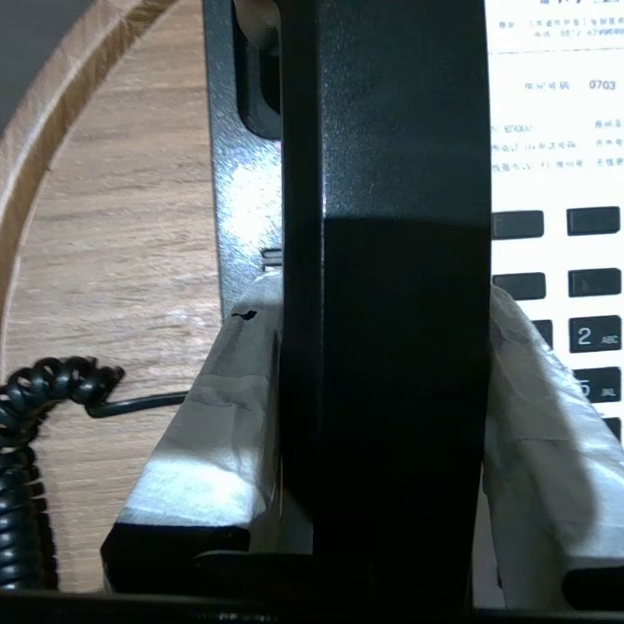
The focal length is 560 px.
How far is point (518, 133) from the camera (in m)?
0.185
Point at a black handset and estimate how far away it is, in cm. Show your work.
Pixel: (386, 216)
Edges: (284, 303), (488, 302)
Size in pixels = √((488 − 284)² + (303 − 302)²) = 204 px
Real size ≈ 3.3 cm
Depth = focal length × real size ÷ size in pixels = 560 × 3.3 ÷ 204 = 9.1 cm
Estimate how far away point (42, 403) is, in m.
0.196
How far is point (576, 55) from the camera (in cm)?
18.6
